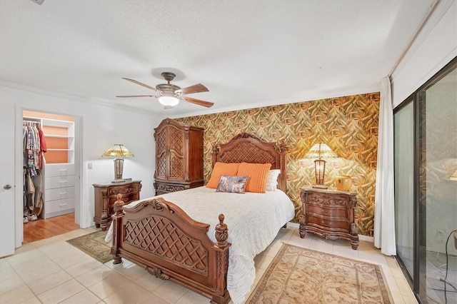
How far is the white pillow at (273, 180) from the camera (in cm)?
349.0
